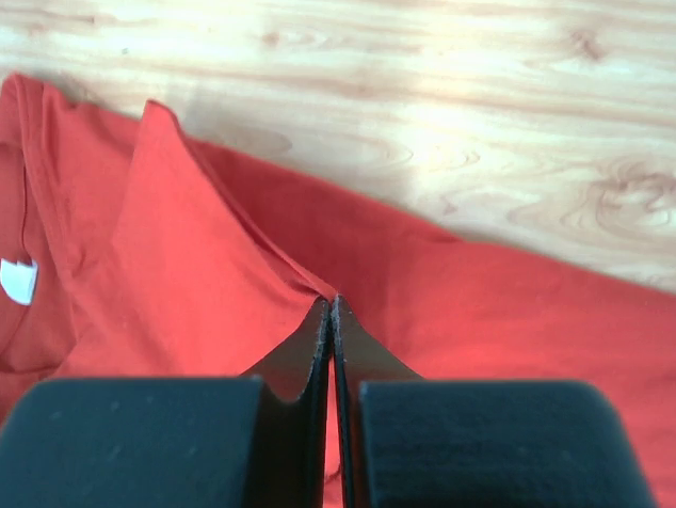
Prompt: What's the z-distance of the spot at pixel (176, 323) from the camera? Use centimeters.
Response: 22.6 cm.

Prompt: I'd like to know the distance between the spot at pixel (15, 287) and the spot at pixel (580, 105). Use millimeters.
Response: 323 mm.

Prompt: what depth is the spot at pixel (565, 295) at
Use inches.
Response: 7.8 in.

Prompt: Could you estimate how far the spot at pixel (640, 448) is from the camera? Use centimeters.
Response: 20.3 cm.

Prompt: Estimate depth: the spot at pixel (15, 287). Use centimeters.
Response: 24.4 cm.

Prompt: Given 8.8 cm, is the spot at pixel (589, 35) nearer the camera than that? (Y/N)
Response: N.

